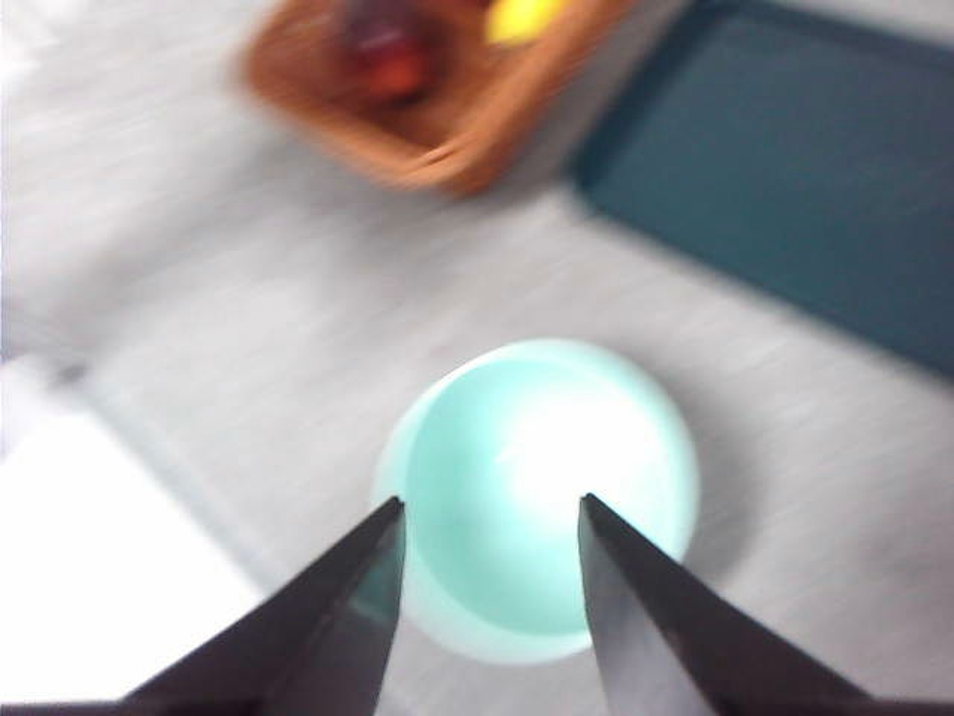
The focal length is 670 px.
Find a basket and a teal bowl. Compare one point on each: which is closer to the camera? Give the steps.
Basket: pixel (431, 76), depth ~ 41.3 cm
Teal bowl: pixel (538, 494), depth ~ 31.2 cm
Depths: 31.2 < 41.3
Answer: teal bowl
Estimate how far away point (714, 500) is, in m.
0.285
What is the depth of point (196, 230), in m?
0.452
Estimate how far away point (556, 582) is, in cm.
29.1
